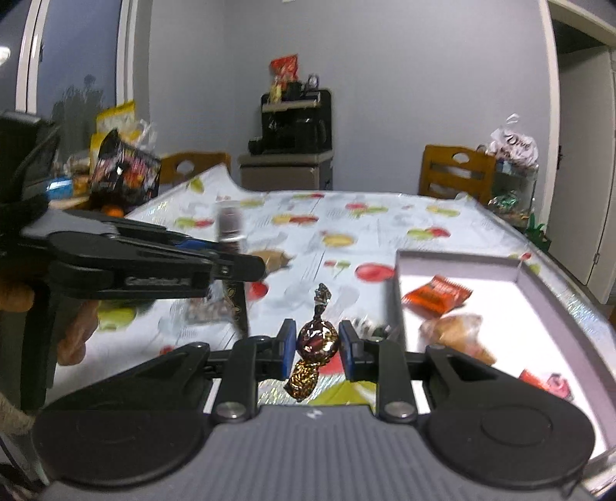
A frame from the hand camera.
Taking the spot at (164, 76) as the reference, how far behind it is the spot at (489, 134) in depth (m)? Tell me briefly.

0.18 metres, approximately.

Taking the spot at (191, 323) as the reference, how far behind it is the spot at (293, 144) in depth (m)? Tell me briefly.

1.17 metres, approximately.

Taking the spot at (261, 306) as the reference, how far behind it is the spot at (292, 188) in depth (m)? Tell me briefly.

0.98 metres, approximately.

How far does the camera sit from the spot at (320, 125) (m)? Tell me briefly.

That's 1.37 metres.

